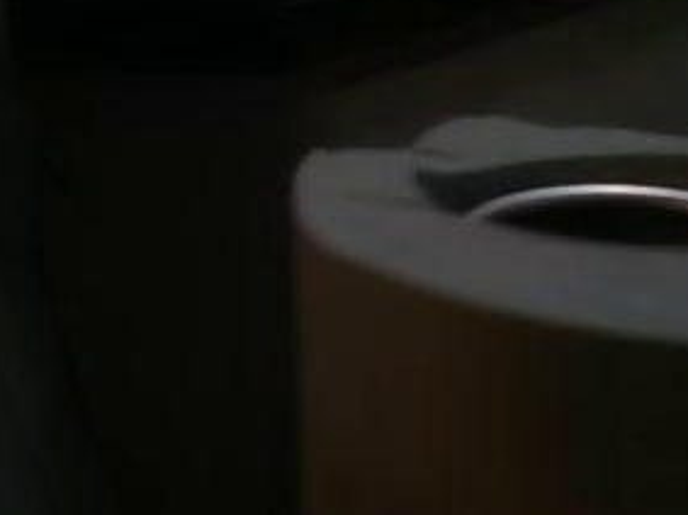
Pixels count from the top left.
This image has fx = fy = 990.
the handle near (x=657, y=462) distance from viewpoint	5.8 centimetres
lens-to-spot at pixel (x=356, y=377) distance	6.7 centimetres
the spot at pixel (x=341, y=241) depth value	6.6 centimetres
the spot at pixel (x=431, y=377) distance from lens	6.2 centimetres
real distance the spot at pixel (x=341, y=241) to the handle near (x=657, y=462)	2.5 centimetres
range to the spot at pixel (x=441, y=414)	6.2 centimetres
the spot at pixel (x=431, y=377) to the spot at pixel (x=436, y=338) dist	0.3 centimetres
